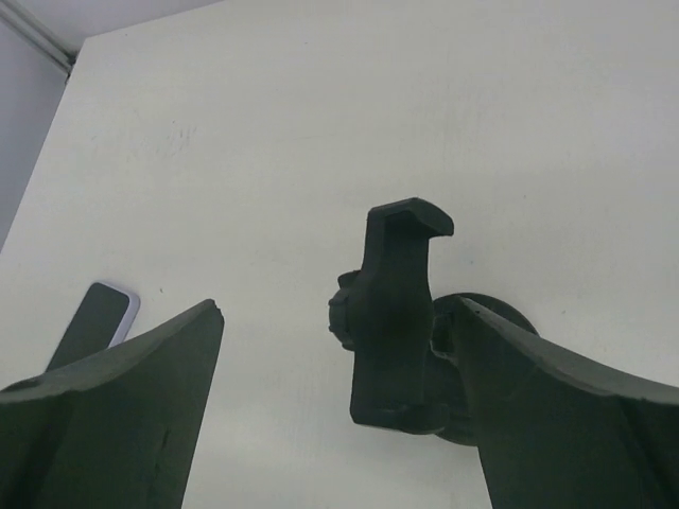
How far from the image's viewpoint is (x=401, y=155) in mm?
398

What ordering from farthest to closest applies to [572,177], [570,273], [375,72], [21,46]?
[21,46], [375,72], [572,177], [570,273]

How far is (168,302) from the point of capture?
0.434 m

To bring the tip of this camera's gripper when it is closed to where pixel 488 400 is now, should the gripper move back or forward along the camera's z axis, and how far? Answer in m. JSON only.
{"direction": "back", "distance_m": 0.034}

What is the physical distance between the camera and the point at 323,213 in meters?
0.406

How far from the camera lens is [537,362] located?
0.089 m

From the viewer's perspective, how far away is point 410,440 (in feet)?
1.019

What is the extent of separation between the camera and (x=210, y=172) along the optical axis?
47.8 centimetres

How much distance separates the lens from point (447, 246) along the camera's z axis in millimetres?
353

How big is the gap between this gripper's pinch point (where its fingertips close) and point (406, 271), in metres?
0.028

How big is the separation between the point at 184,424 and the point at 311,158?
353 millimetres

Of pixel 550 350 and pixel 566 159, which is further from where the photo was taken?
pixel 566 159

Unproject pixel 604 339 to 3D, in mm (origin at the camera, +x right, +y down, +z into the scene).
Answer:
(186, 56, 290)

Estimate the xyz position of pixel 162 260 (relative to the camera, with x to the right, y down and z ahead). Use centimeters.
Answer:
(-19.7, 0.0, 45.6)

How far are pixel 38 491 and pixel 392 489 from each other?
28.7 cm

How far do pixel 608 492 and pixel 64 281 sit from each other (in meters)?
0.576

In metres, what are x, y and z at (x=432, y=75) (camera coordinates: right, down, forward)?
(0.093, -0.187, 0.418)

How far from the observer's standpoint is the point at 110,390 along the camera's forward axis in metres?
0.080

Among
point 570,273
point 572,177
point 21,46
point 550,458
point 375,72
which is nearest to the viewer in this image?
point 550,458

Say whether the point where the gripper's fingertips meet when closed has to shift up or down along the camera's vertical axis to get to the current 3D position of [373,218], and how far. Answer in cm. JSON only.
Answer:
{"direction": "up", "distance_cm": 3.2}

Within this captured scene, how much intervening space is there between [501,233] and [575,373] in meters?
0.276

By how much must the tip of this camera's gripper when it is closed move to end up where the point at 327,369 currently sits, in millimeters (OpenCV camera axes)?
(-10, 75, 201)

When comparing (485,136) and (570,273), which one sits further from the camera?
(485,136)

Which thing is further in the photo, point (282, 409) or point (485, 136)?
point (485, 136)

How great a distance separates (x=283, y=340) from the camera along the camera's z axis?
37.4cm

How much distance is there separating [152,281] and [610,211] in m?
0.440

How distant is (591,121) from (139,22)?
0.653 metres
